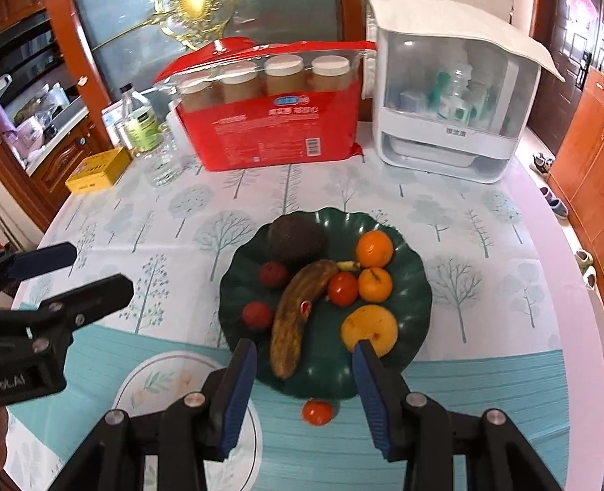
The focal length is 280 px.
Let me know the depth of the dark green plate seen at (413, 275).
Estimated at 12.0 in.

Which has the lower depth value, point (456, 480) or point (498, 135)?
That would be point (456, 480).

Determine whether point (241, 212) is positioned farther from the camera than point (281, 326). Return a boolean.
True

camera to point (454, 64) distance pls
11.6 in.

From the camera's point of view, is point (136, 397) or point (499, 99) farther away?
It would be point (499, 99).

